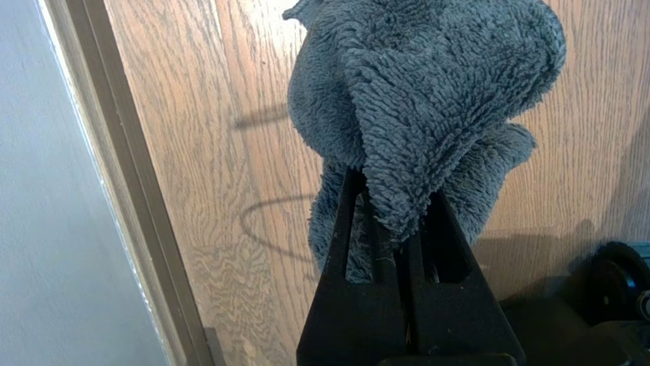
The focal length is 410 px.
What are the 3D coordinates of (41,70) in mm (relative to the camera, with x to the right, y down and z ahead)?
(-254, -101, 381)

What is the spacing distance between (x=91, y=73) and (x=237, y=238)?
0.257 meters

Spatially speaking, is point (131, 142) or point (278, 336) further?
point (278, 336)

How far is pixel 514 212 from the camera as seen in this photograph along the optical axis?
1.675 feet

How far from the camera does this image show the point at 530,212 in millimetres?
508

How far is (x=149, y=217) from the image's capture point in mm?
506

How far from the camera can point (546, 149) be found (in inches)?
18.60

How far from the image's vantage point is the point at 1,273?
34.4 cm

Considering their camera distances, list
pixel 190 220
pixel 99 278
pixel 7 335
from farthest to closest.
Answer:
pixel 190 220 → pixel 99 278 → pixel 7 335

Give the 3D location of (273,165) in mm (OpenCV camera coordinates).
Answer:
(-62, -22, 509)

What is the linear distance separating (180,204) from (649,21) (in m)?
0.582

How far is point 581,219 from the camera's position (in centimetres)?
50.6

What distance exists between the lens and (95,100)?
1.395 feet

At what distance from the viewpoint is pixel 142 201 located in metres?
0.493

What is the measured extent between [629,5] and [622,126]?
5.27 inches

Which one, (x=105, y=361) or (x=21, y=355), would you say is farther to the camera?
(x=105, y=361)

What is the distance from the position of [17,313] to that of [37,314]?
0.065 feet
